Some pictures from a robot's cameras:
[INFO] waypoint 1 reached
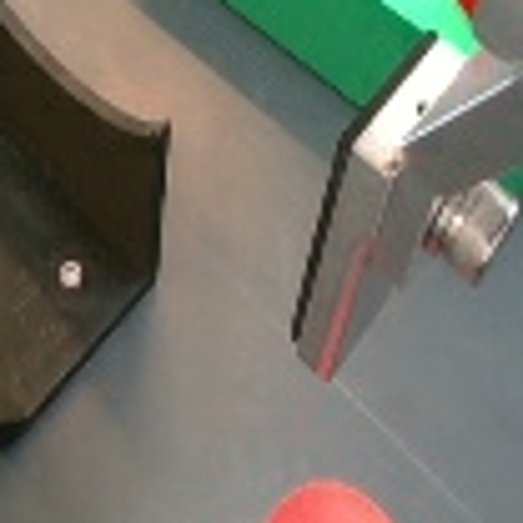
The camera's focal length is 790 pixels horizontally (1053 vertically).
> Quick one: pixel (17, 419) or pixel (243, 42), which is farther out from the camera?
Pixel (243, 42)
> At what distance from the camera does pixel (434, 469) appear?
~32.6 cm
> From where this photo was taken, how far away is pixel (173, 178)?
~37.0 cm
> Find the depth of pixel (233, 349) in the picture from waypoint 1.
~33.4 cm
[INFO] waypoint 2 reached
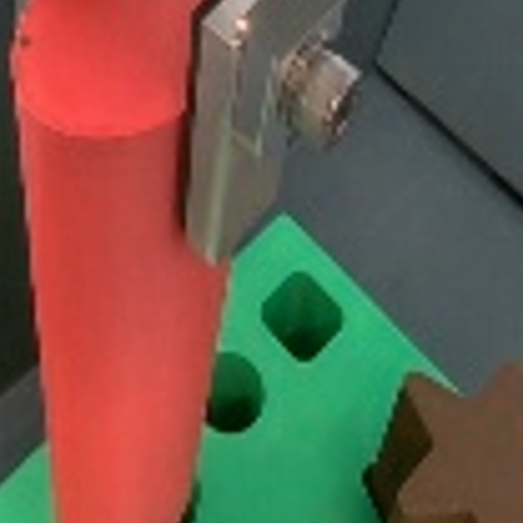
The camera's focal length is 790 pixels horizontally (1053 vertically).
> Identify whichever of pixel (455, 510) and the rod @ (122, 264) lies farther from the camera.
Pixel (455, 510)
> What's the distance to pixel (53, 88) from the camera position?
~12.5 cm
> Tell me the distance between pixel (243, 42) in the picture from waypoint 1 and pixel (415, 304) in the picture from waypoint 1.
~13.7 cm
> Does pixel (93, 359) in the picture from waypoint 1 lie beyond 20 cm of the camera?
Yes
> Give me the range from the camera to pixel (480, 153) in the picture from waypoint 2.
~42.4 cm
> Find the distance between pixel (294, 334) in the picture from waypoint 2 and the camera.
~35.3 cm
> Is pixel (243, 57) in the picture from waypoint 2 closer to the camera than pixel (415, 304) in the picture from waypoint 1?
Yes
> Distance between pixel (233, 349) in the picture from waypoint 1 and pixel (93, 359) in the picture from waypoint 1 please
~5.9 cm
